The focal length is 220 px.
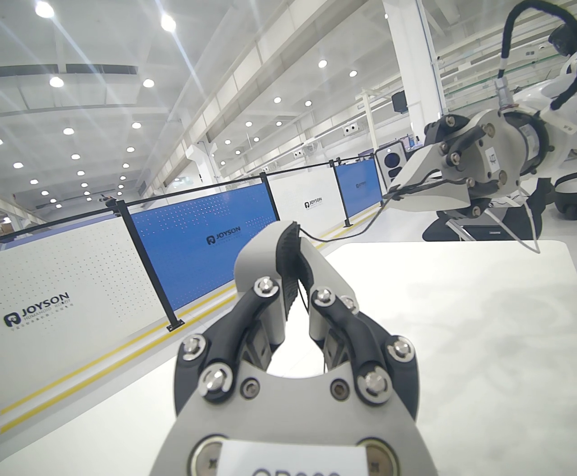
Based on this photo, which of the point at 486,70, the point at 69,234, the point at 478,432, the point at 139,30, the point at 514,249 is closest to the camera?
the point at 478,432

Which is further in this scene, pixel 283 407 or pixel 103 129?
pixel 103 129

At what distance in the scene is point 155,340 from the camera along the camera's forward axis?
5.845 ft

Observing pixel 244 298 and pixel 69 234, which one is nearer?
pixel 244 298

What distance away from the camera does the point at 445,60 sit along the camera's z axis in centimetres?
444.3

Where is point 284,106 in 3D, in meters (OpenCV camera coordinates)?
(-0.247, -3.542, 5.702)

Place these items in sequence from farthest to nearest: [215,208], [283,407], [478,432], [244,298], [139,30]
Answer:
1. [139,30]
2. [215,208]
3. [478,432]
4. [244,298]
5. [283,407]

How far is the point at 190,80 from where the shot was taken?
4.486 metres

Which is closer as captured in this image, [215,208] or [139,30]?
[215,208]

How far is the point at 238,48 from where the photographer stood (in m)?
4.250

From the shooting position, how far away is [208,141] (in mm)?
6202

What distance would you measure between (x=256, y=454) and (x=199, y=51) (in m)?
5.828

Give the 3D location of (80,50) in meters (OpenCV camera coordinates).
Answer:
(-3.595, -3.158, 3.166)

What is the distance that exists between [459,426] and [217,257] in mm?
2206

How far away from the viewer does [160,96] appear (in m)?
4.542

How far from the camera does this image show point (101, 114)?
4.264 m

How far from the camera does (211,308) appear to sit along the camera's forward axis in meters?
2.079

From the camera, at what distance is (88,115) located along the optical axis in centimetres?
414.7

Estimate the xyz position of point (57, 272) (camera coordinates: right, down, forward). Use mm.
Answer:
(-1690, 243, 1434)

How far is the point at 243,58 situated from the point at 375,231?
184.31 inches

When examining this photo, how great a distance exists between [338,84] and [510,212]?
5.844 metres

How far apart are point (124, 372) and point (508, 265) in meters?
2.212

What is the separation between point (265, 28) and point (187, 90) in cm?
209.8
